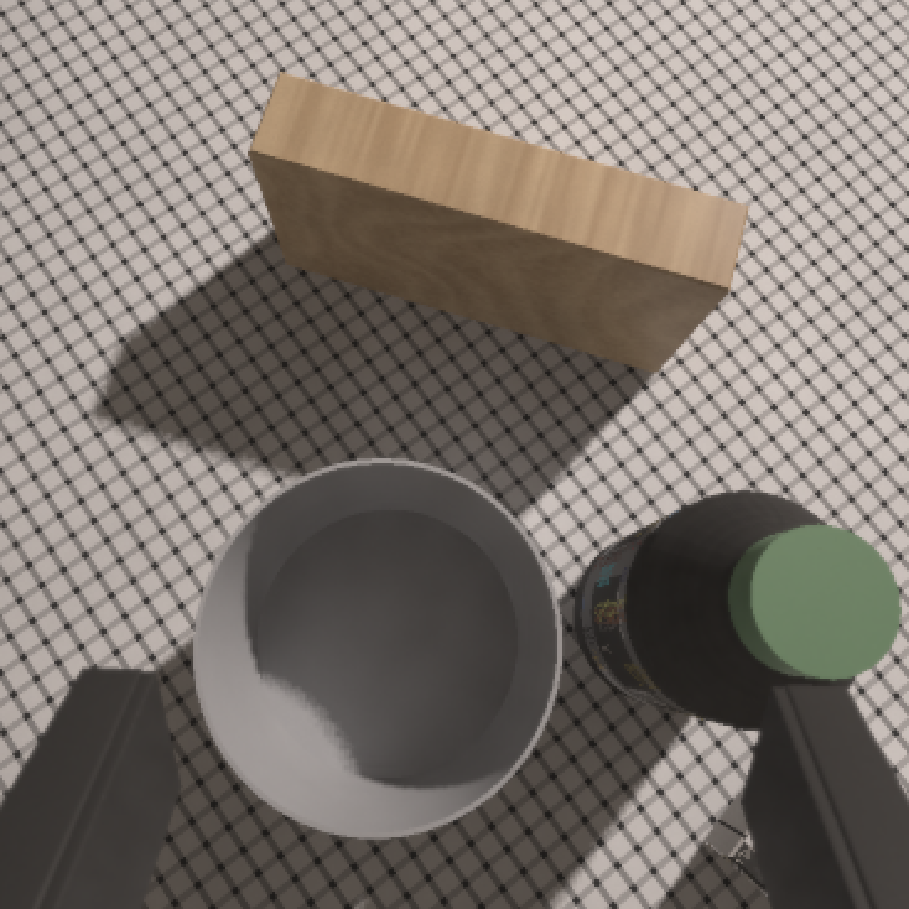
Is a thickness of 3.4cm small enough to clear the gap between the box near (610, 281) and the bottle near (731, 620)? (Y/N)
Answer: Y
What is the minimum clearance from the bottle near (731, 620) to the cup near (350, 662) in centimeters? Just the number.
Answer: 1.5
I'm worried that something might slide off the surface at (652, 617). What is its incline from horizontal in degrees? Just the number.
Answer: 60
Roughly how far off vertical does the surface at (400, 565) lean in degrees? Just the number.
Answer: 90
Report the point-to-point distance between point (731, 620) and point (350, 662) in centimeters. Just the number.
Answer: 14.1
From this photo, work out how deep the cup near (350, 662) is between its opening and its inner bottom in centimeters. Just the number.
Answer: 6.8
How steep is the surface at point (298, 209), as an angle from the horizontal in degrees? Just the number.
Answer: 90
